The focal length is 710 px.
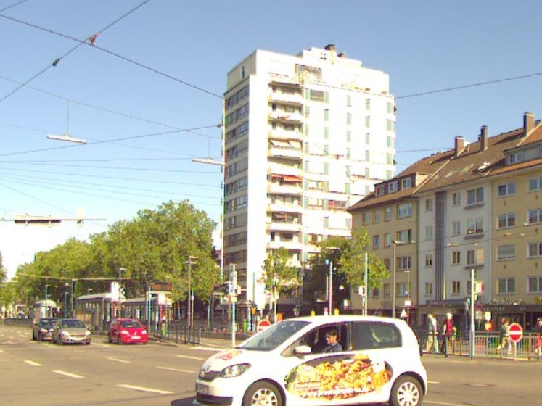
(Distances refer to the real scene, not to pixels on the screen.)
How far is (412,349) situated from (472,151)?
65.3 metres

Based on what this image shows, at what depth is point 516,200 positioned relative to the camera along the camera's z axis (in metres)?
63.3

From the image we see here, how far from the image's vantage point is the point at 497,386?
46.5ft

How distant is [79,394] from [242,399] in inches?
153

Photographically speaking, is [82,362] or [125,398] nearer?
[125,398]

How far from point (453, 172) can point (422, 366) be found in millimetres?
61698

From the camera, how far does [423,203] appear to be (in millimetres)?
74588

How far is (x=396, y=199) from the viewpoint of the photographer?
78.8 m

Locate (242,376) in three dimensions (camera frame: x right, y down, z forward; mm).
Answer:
(-397, 2337, 9794)

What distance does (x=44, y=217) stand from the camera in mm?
31782

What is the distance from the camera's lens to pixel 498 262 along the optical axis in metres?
64.3

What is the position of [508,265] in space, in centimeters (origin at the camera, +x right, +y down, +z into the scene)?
(2083, 537, 6320)

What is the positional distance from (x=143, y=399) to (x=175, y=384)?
2643 mm

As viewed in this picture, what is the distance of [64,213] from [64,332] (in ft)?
33.2

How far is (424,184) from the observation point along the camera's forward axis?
240ft

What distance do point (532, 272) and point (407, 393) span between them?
53970mm

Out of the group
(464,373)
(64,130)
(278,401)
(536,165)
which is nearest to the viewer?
(278,401)

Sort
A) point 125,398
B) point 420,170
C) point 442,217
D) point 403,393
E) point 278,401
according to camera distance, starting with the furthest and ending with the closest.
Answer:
point 420,170, point 442,217, point 125,398, point 403,393, point 278,401

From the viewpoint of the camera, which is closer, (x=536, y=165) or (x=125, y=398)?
(x=125, y=398)

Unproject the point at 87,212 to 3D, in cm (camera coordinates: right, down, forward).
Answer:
(-837, 42, 3243)

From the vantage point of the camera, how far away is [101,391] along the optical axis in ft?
40.8

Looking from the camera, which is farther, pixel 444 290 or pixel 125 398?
pixel 444 290

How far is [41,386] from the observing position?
13.7 meters
